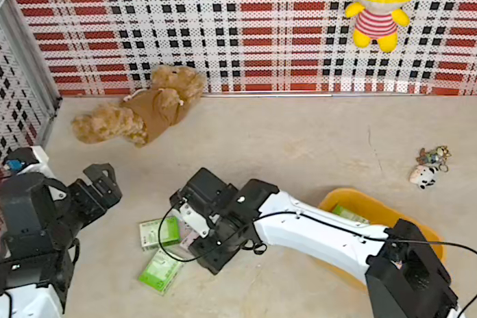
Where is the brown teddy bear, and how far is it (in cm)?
(172, 91), 106.9 cm
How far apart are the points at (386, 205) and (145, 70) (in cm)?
66.3
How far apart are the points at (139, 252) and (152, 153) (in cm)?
25.0
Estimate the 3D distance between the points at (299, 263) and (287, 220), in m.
0.328
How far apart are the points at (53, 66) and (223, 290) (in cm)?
69.4
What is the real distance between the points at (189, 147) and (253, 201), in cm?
48.0
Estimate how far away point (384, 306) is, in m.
0.580
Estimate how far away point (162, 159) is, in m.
1.121
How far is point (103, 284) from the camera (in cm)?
93.5
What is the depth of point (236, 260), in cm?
96.8
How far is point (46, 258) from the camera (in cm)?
59.2
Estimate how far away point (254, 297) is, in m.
0.919
